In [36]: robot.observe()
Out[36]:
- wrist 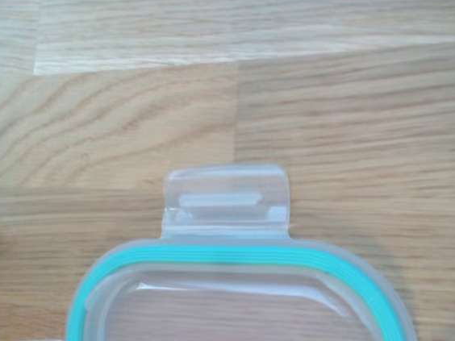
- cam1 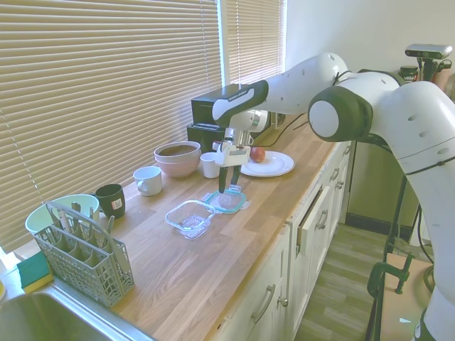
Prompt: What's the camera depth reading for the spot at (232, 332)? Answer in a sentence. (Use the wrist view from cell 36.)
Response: Its depth is about 172 millimeters.

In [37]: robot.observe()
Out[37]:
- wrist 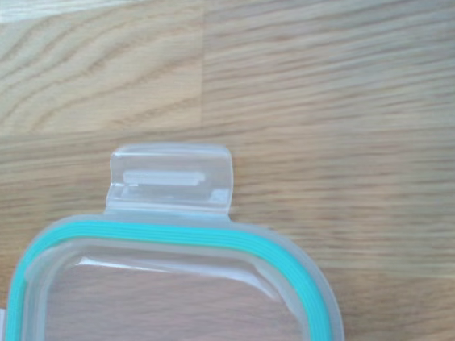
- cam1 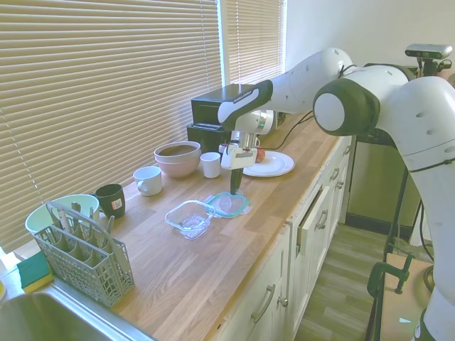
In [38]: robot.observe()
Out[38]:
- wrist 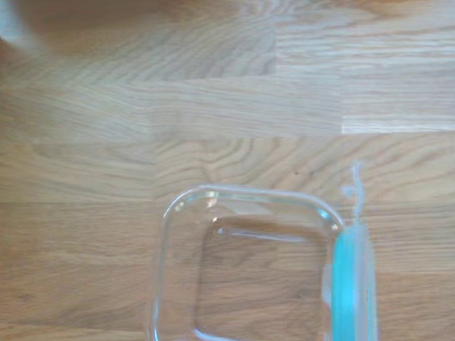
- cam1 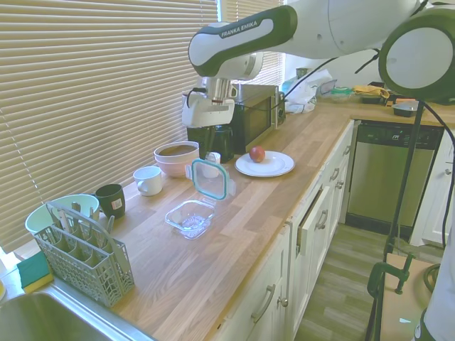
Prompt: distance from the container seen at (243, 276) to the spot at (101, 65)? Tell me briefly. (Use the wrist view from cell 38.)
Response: Just about 217 millimeters.

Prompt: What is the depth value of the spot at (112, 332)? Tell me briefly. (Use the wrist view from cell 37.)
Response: 179 millimeters, roughly.

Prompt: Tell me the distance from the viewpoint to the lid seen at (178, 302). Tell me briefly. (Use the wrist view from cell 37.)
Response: Maybe 171 millimeters.

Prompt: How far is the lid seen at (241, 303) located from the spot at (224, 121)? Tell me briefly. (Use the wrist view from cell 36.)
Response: Approximately 68 millimeters.

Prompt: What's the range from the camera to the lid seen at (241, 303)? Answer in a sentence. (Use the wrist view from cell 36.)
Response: It's roughly 172 millimeters from the lens.

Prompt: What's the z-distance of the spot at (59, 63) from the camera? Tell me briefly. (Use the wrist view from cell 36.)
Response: Looks like 217 millimeters.

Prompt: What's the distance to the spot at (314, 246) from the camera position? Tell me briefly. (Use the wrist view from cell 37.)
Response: Close to 157 millimeters.

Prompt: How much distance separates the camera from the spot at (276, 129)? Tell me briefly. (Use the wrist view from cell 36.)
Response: 177 millimeters or so.

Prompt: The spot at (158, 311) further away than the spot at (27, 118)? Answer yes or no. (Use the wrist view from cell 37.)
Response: no

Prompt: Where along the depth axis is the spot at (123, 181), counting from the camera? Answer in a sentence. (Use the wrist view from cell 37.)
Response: I'd estimate 185 millimeters.

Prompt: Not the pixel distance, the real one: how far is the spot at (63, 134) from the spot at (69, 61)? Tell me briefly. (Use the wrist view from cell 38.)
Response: About 65 millimeters apart.

